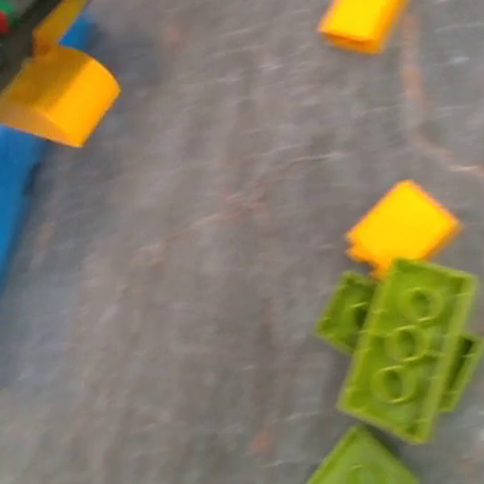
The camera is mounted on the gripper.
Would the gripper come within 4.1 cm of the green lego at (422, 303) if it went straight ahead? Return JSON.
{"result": false}
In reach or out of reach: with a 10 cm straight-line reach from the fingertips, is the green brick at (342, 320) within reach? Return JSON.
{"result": false}
